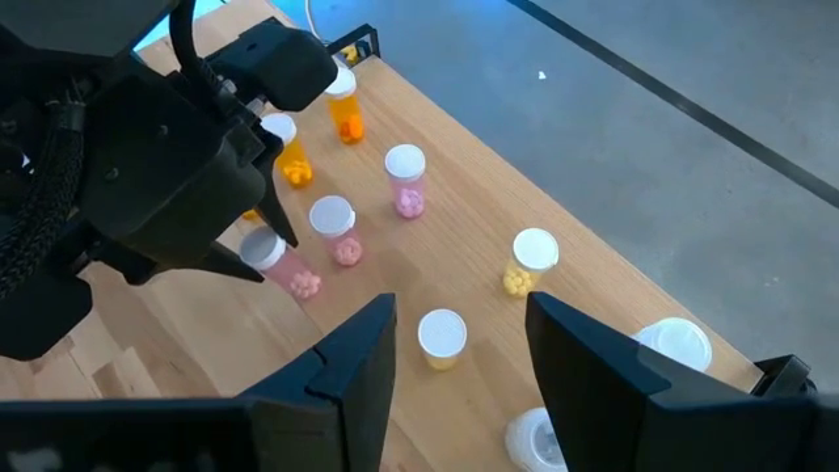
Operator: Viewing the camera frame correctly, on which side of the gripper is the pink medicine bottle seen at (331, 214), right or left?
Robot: left
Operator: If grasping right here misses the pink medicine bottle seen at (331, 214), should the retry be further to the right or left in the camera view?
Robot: left
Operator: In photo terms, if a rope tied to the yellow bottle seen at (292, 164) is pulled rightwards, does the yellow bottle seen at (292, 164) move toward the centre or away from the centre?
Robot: toward the centre
